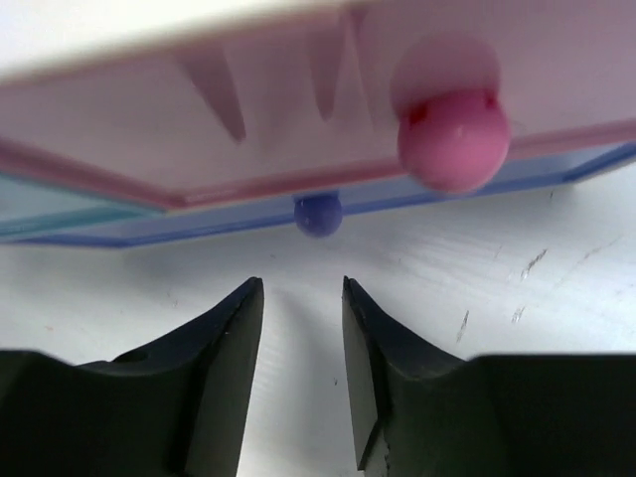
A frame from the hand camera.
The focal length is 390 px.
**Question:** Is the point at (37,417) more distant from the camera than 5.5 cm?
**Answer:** no

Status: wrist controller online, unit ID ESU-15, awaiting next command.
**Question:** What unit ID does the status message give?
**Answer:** The unit ID is ESU-15.

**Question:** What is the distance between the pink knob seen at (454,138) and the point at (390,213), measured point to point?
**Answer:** 12.5 cm

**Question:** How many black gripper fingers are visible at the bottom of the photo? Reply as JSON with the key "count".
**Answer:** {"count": 2}

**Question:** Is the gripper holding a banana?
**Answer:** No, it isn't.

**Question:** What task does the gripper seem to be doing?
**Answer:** Reaching for a knob

